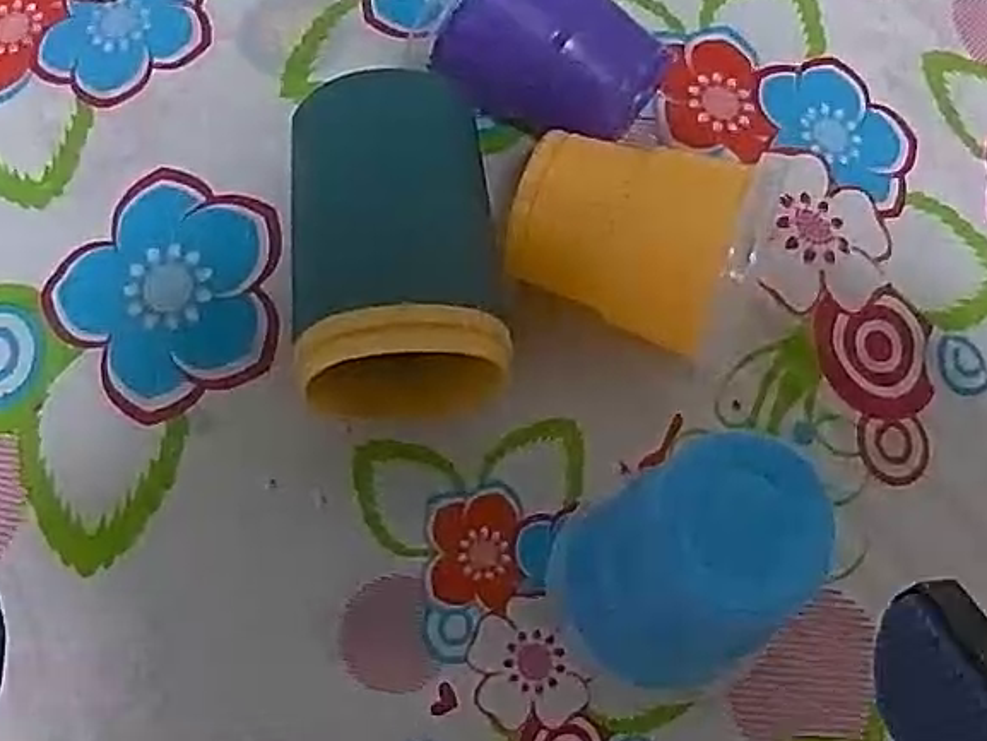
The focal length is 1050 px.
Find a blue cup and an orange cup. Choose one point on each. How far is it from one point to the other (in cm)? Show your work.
Blue cup: pixel (690, 562), depth ~ 25.1 cm
Orange cup: pixel (618, 237), depth ~ 32.5 cm
Gap across the image ~ 8.4 cm
Depth gap = 32.5 - 25.1 = 7.4 cm
Total distance = sqrt(gap across the image**2 + depth gap**2) = sqrt(8.4**2 + 7.4**2) = 11.2 cm
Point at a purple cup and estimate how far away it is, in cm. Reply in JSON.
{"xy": [544, 31], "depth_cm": 35.8}
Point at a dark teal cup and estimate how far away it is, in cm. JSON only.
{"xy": [392, 237], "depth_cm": 31.8}
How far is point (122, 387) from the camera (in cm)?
34.7
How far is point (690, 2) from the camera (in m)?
0.45
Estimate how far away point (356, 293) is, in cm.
30.9
